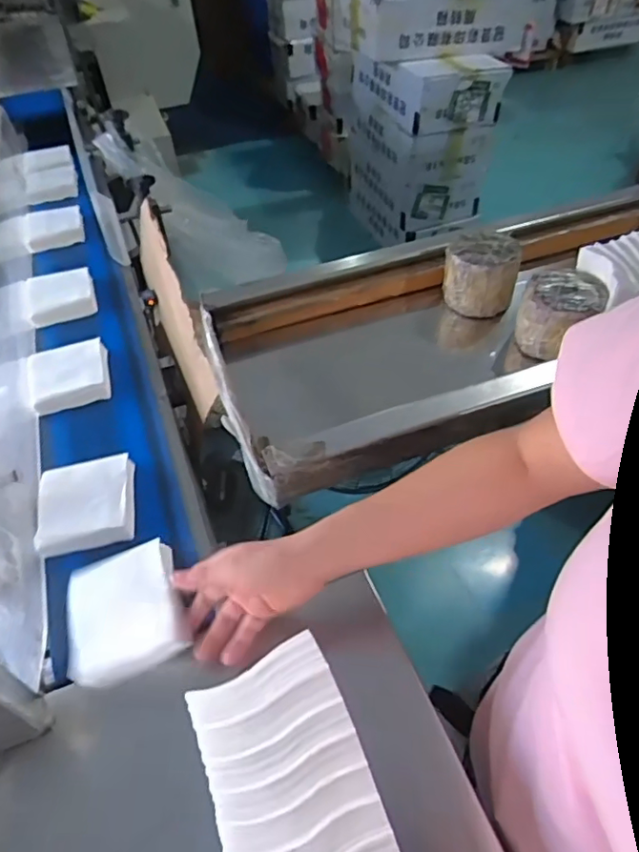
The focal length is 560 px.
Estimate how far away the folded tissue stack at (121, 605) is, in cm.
49.6
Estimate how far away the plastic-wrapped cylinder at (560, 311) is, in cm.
65.2
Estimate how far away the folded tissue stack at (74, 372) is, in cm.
73.8
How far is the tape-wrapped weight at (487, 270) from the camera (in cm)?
72.1
